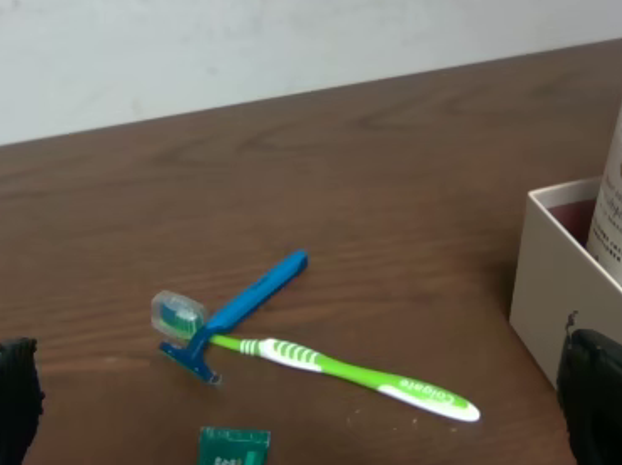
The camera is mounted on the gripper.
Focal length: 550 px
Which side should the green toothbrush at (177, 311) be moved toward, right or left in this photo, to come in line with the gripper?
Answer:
Right.
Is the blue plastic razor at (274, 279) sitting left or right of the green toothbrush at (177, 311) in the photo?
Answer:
Right.
